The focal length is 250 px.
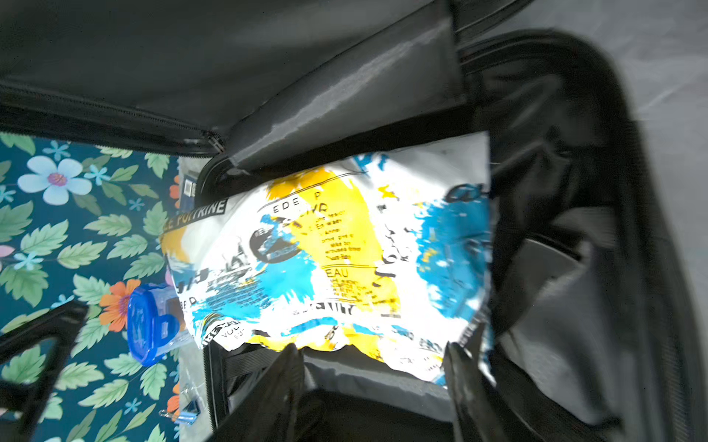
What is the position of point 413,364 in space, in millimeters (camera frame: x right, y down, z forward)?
(32, 104, 184)

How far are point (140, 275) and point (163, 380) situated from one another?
0.255 meters

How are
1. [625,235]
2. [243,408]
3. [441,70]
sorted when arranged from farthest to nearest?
[441,70] > [625,235] > [243,408]

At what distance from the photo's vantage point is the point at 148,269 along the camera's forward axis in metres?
0.610

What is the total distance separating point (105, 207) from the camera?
55.3cm

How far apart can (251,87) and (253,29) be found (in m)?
0.060

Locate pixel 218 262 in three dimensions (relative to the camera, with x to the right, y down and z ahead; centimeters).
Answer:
(-14.1, 4.2, 22.9)

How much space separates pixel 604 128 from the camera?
125 millimetres

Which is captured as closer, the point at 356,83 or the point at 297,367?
the point at 297,367

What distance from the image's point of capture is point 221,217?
22.7cm

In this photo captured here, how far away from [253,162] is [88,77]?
0.390 feet

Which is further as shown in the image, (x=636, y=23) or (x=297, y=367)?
(x=636, y=23)

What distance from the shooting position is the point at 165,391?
24.56 inches

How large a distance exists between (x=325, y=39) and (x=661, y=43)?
239 millimetres

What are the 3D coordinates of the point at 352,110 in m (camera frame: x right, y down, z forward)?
(-0.014, -0.074, 0.189)

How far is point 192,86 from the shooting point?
0.615ft

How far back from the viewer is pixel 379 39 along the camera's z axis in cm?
14.9

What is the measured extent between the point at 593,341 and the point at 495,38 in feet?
0.572

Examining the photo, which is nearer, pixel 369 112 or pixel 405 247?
pixel 405 247

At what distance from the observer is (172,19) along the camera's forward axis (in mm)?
131

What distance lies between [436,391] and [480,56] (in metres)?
0.249

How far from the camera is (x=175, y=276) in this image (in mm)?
259

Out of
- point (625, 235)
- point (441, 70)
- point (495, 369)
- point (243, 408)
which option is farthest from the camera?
point (495, 369)
